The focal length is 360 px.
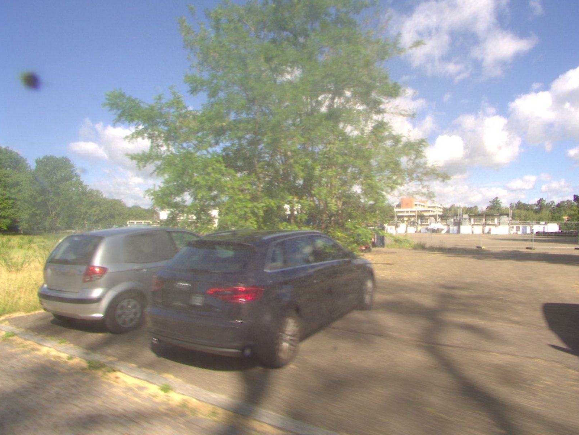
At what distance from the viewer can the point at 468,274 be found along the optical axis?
31.6ft

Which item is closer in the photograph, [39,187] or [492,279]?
[492,279]

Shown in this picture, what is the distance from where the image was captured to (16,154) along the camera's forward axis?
246ft

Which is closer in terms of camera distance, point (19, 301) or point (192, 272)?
point (192, 272)

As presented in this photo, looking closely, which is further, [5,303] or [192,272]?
[5,303]

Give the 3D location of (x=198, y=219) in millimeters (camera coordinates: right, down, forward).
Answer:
(-2612, 64, 10339)

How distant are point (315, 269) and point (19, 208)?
67.1m

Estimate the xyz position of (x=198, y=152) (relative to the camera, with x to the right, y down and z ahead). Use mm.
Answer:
(-2551, -1756, 10093)

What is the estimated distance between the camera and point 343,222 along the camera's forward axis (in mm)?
16679

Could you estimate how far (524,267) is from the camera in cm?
1100

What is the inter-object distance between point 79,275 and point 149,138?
586 centimetres

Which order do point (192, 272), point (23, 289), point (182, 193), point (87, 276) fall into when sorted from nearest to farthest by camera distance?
1. point (192, 272)
2. point (87, 276)
3. point (23, 289)
4. point (182, 193)

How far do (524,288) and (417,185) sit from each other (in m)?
7.80

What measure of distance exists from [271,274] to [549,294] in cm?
642

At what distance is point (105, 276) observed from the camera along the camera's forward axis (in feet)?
16.6

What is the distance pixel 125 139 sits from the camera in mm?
9326

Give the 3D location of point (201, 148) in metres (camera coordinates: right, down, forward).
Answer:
(-2.67, -2.01, 10.92)

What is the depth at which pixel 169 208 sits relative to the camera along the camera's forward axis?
10.9 meters

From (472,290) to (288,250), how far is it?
5165mm

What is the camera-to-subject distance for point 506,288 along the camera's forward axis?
774 cm

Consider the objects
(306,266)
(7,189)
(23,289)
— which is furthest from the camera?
(7,189)

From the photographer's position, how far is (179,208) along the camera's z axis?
1078 centimetres

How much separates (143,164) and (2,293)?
146 inches
